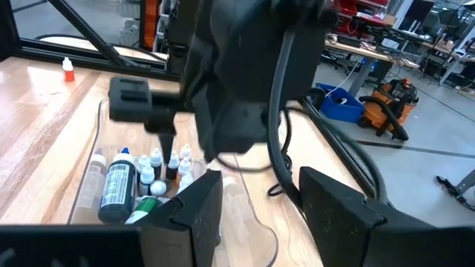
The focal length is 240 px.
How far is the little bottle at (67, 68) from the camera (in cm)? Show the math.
Actual span ≈ 4.8 cm
Edge pixels: (66, 57), (69, 81)
Span in pixels = √((69 - 66)² + (81 - 57)²) = 24 px
Depth = focal length · actual span / span in pixels = 240 · 4.8 / 24 = 48.0 cm
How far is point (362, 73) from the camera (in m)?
2.945
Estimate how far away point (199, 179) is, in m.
0.089
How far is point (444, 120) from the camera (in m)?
3.697
